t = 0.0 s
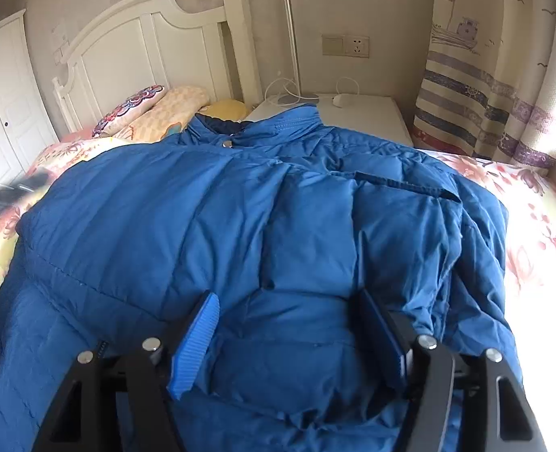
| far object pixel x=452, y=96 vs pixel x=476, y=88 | pixel x=452, y=96 |
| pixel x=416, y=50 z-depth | 25.6 inches |
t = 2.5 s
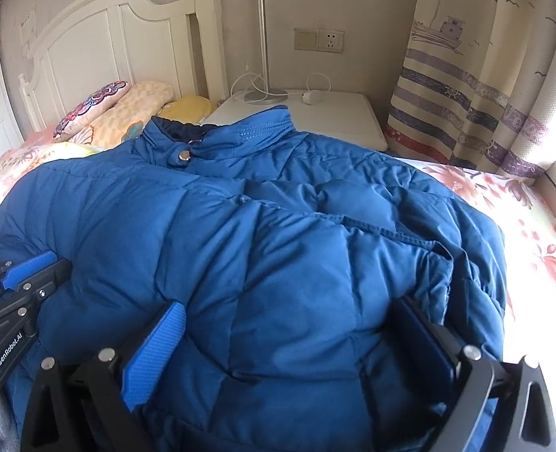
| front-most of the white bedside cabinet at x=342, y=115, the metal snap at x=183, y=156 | the metal snap |
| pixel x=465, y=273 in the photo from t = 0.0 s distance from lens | 4.0 inches |
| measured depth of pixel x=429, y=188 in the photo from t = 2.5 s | 6.8 inches |
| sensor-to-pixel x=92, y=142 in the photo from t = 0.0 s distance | 16.4 inches |
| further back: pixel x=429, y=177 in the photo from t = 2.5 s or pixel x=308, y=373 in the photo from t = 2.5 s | pixel x=429, y=177 in the photo from t = 2.5 s |
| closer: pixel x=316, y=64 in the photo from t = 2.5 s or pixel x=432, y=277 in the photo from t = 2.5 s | pixel x=432, y=277 in the photo from t = 2.5 s |
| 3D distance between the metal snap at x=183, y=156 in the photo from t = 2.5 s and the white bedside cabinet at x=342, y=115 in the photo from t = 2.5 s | 23.6 inches |
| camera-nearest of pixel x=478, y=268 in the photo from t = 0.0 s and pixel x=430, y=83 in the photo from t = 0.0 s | pixel x=478, y=268 in the photo from t = 0.0 s |
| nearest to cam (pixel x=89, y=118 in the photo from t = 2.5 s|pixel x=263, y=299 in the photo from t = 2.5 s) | pixel x=263, y=299 in the photo from t = 2.5 s |
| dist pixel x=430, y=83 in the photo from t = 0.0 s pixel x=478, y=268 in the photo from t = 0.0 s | 26.2 inches |
